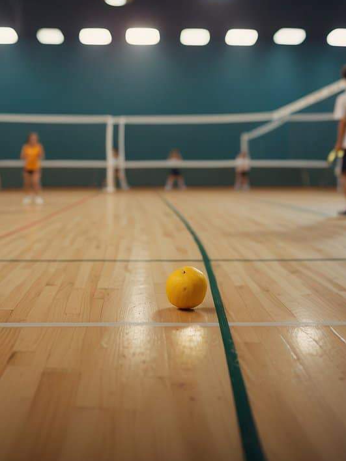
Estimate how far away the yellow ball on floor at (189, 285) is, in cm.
195.7
